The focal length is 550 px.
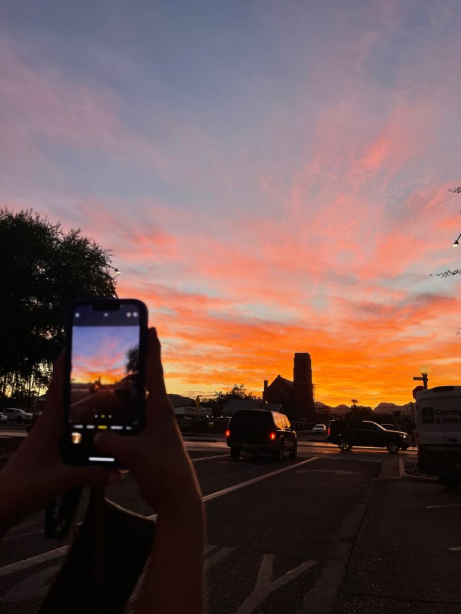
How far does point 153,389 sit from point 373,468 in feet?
70.9

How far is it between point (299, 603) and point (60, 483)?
195 inches

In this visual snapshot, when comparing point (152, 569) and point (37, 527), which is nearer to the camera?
point (152, 569)

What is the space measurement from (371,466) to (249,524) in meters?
14.3

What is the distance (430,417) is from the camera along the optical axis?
15.0 meters

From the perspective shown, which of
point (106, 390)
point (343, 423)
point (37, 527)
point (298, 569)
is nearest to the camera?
point (106, 390)

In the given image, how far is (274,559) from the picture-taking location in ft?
22.3

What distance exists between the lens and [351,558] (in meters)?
7.07

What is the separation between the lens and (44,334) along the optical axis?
2322 cm

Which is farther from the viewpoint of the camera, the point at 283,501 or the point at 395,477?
the point at 395,477

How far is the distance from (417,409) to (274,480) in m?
4.49

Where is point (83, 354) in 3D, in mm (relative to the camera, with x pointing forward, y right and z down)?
(1271, -337, 110)

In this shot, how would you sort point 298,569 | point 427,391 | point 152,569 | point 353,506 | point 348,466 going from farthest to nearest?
point 348,466 → point 427,391 → point 353,506 → point 298,569 → point 152,569

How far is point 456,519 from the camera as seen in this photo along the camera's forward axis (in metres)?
10.0

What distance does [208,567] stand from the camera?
6409mm

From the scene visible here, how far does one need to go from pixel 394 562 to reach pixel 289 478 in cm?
930

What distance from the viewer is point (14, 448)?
74.3ft

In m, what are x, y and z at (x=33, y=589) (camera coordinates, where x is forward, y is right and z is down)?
(5.45, -1.94, 2.78)

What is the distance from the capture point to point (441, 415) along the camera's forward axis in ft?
48.6

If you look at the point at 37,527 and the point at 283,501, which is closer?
the point at 37,527

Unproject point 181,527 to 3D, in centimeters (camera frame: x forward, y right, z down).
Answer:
(105, -9, 42)

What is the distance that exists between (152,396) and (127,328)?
244 millimetres

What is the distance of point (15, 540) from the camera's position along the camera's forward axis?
24.9ft
